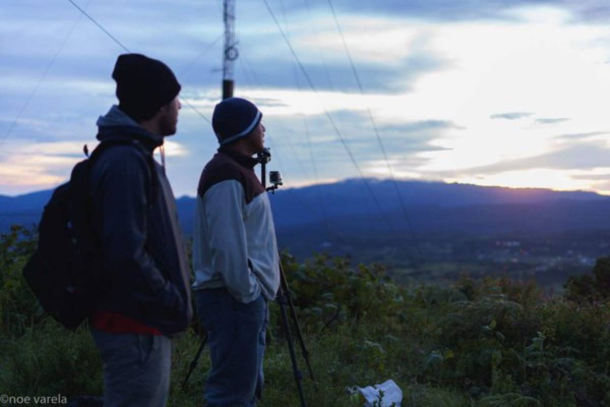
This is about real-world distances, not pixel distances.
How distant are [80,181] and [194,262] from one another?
1.31 metres

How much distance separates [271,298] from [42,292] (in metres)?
1.47

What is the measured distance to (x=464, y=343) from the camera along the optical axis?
7070mm

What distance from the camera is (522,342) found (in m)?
7.09

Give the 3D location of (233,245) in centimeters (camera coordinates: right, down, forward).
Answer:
(-40, 23, 348)

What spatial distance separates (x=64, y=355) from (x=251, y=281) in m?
2.56

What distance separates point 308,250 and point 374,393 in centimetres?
7236

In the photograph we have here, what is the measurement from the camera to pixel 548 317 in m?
7.44

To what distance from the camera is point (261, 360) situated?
12.7 ft

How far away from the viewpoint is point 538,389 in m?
6.06

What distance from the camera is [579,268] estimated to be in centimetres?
2591

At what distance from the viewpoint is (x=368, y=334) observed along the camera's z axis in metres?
7.80

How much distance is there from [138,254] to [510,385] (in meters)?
4.53

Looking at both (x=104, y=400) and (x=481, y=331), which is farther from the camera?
(x=481, y=331)

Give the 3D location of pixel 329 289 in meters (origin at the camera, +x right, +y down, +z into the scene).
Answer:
(0.35, 1.23, 9.05)

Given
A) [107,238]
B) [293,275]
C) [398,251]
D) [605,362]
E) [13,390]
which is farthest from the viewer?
[398,251]

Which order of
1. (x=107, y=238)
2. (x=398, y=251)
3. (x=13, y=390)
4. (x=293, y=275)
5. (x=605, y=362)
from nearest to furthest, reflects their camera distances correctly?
(x=107, y=238)
(x=13, y=390)
(x=605, y=362)
(x=293, y=275)
(x=398, y=251)

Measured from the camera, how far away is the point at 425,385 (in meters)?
6.30

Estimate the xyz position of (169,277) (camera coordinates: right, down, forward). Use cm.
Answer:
(-59, 32, 273)

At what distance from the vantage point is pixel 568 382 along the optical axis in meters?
6.07

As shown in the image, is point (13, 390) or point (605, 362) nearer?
point (13, 390)

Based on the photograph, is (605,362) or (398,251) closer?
(605,362)

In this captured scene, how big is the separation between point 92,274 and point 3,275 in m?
5.61
